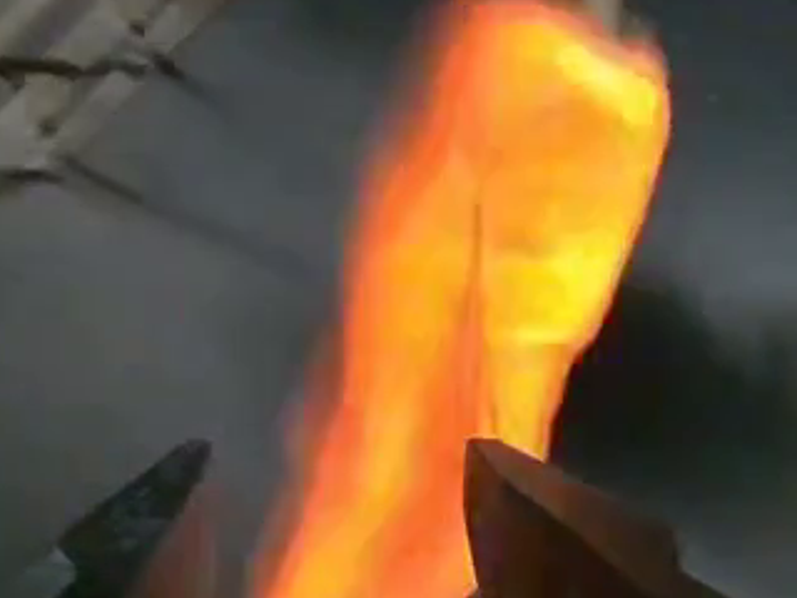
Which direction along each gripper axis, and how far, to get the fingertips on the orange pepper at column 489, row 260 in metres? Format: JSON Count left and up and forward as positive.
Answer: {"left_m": -0.021, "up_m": 0.024, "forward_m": 0.020}
